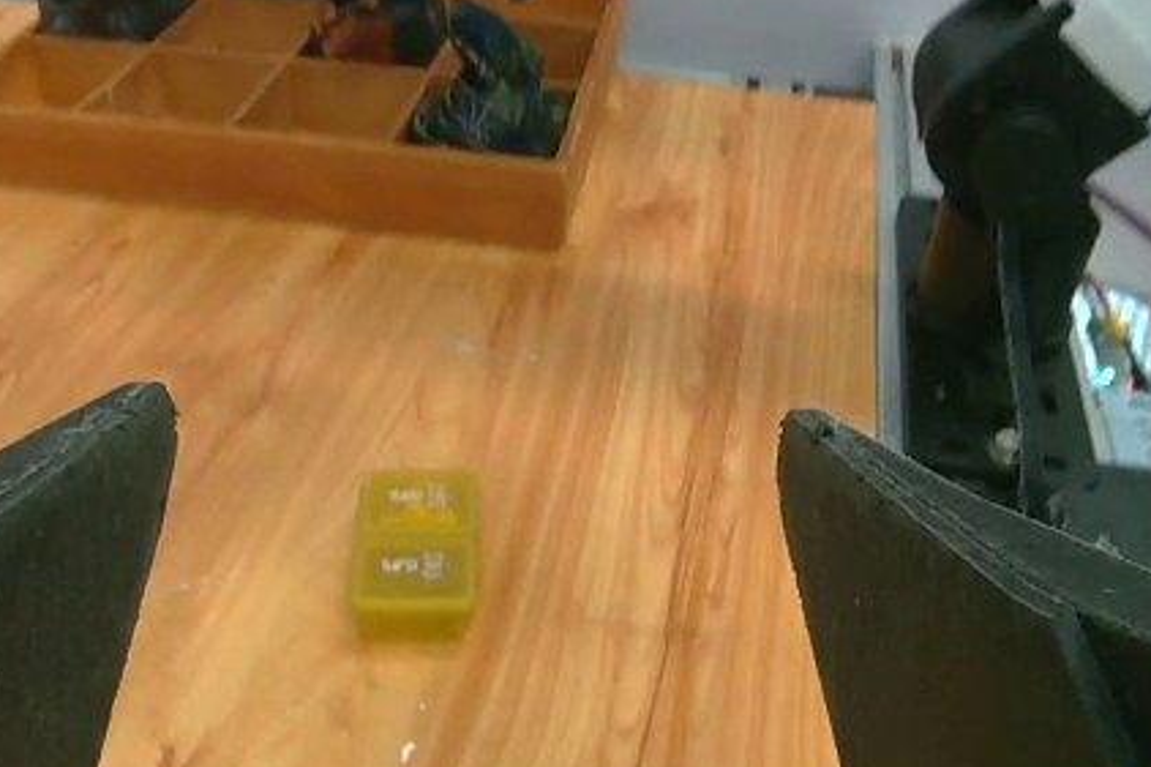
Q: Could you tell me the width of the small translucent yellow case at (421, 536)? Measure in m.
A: It's about 0.042 m across.
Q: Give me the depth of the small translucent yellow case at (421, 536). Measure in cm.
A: Estimated at 35.9 cm.
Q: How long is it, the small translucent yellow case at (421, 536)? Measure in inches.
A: Approximately 2.3 in.
